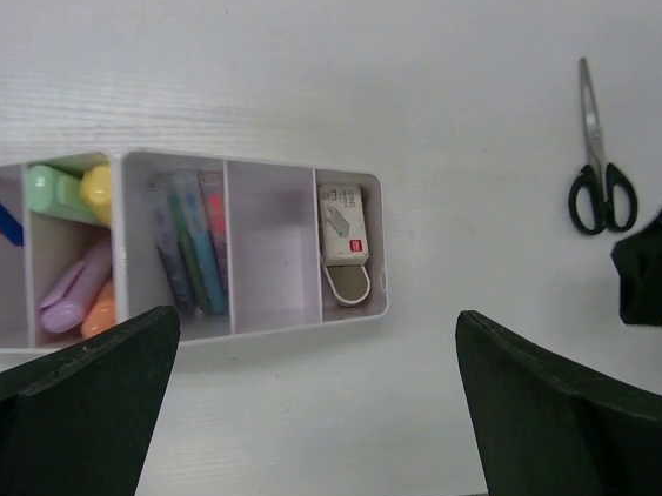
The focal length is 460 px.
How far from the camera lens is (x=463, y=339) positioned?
141mm

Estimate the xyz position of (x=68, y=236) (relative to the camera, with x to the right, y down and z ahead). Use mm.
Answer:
(-143, -6, 249)

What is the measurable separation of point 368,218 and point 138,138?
0.594 ft

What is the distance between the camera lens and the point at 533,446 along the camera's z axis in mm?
92

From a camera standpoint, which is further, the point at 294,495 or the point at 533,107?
the point at 533,107

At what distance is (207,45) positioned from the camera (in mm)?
355

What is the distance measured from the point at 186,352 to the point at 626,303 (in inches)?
11.69

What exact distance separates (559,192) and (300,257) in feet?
0.76

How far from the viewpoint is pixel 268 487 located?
0.34 m

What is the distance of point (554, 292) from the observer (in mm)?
391

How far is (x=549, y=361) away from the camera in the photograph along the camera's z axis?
0.10 metres

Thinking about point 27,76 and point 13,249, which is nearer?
point 13,249

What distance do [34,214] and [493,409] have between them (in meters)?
0.23

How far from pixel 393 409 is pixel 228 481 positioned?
0.452ft

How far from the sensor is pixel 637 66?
41.6 cm

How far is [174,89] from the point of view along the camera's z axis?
1.144 ft

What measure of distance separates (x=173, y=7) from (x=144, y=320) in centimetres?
30.9

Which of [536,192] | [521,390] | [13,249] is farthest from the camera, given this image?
[536,192]

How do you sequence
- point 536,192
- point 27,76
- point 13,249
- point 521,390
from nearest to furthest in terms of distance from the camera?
1. point 521,390
2. point 13,249
3. point 27,76
4. point 536,192

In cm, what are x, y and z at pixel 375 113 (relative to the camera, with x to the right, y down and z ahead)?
(3.6, -10.8, 37.4)

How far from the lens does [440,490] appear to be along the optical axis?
36.6 centimetres

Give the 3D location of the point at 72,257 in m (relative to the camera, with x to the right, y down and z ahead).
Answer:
(-0.142, 0.006, 0.251)

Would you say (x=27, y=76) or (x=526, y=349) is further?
(x=27, y=76)
